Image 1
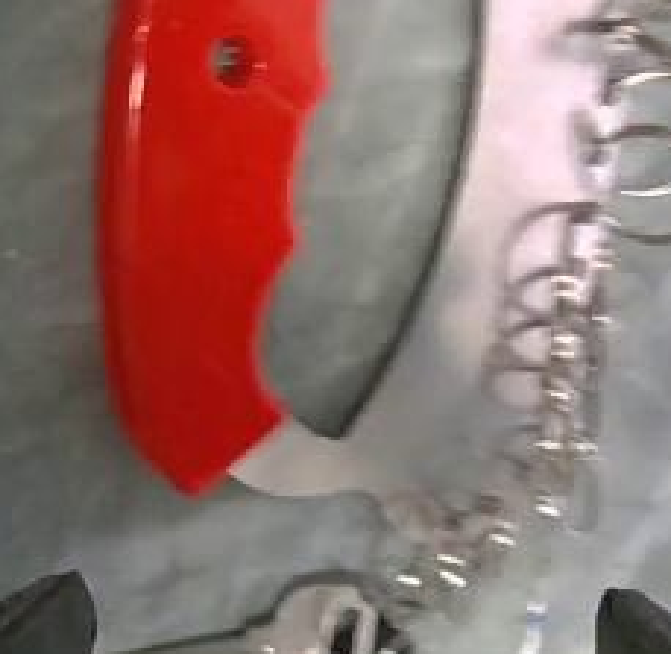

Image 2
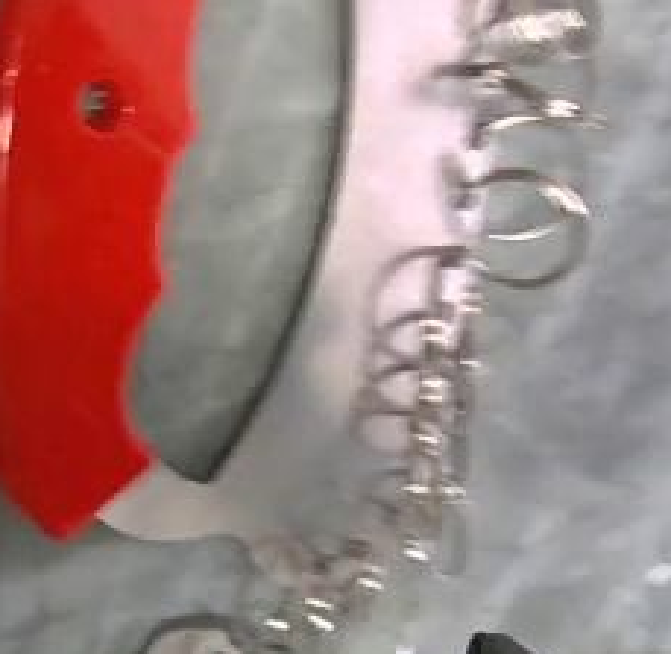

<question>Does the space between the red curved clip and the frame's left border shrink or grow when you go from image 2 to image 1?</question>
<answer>grow</answer>
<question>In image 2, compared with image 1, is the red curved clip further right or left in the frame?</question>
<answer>left</answer>
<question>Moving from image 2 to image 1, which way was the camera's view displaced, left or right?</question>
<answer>left</answer>
